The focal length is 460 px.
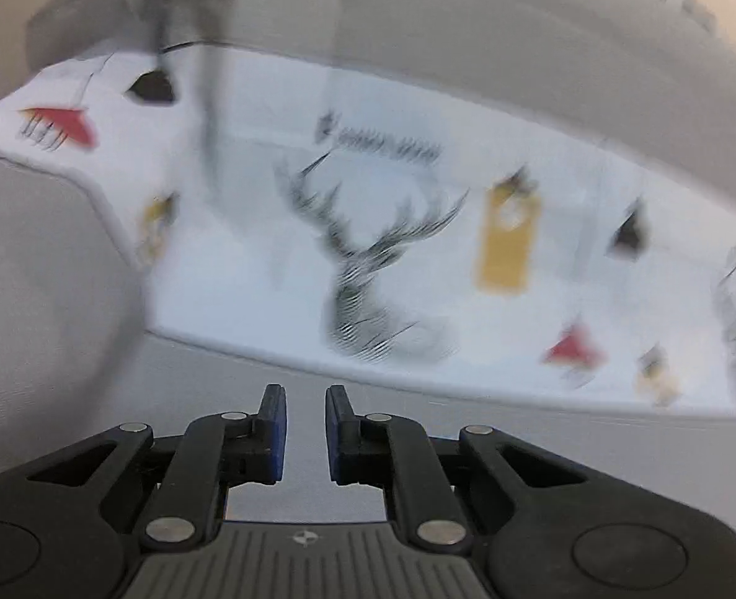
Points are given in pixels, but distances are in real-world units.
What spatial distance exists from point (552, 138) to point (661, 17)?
0.256m

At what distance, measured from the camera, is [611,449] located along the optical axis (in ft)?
1.335

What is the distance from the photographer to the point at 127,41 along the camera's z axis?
1.401ft

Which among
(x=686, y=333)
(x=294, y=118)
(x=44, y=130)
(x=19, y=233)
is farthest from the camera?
(x=686, y=333)

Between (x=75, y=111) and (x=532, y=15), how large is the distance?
46.3 centimetres

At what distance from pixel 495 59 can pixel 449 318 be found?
11.04 inches

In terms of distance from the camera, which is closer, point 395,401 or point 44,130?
point 44,130

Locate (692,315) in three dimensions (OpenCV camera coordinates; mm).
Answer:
(468, 27, 542)

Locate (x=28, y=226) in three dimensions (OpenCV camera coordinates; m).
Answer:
(-0.188, -0.040, 0.205)

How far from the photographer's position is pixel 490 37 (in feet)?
1.385

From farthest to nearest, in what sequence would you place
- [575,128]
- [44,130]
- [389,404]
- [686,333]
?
[686,333], [575,128], [389,404], [44,130]

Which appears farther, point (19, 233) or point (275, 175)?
point (275, 175)

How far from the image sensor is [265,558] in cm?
5.5

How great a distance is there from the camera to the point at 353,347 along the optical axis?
1.371ft

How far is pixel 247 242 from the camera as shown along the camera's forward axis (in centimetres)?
44.9

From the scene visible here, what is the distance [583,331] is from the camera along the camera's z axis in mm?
502

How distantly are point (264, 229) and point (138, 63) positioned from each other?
0.762ft

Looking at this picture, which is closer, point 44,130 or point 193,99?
point 44,130

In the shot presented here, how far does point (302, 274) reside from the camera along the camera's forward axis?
17.61 inches

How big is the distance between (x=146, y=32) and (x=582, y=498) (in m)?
0.572

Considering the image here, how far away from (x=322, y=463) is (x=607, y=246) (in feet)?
1.352

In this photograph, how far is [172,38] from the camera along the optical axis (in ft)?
1.323

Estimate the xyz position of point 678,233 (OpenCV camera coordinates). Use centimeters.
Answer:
(42.3, -8.3, 51.6)
